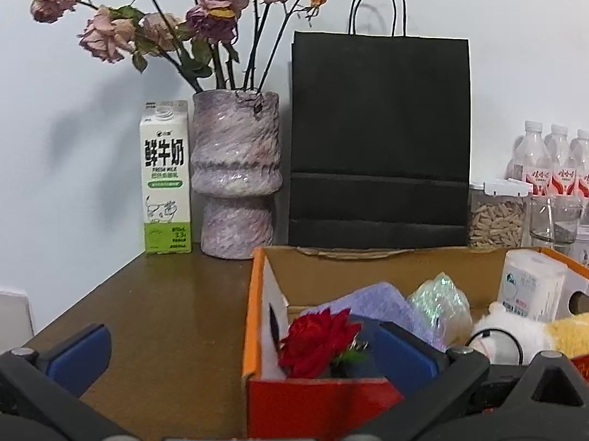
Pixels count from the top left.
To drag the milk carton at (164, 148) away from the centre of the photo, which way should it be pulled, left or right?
left
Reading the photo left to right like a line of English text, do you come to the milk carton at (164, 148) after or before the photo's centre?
before
